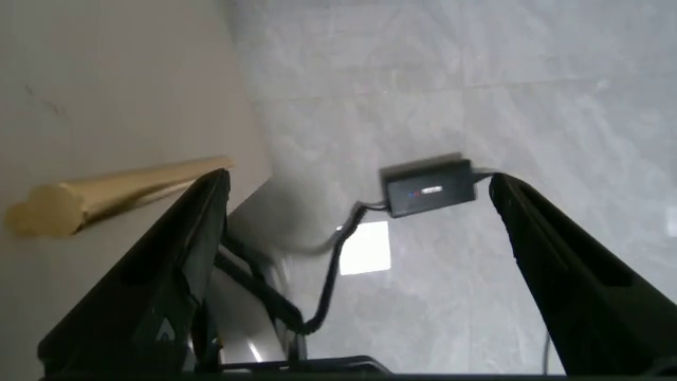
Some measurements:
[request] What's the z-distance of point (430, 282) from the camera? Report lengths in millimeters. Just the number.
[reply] 797
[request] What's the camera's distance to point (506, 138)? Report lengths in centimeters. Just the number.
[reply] 79.5
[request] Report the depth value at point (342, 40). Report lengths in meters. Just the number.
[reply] 0.732
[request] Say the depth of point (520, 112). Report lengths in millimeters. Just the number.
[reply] 786
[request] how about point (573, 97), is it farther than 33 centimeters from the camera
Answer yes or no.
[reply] yes
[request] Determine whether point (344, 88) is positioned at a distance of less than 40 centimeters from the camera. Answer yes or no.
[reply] no
